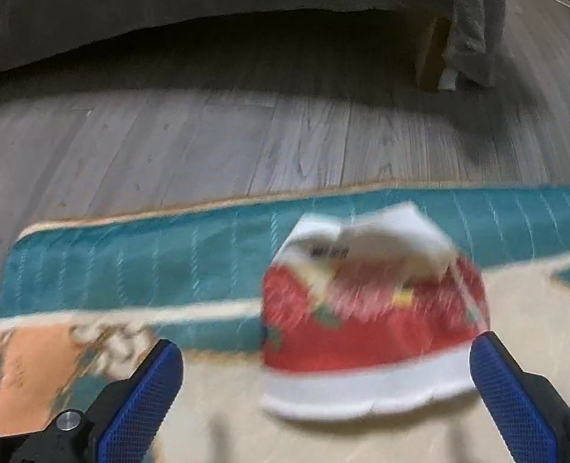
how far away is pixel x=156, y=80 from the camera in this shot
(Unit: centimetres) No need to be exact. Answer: 62 centimetres from the camera.
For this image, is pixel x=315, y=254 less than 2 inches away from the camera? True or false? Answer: false
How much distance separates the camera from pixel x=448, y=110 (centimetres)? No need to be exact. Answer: Close to 55 centimetres.
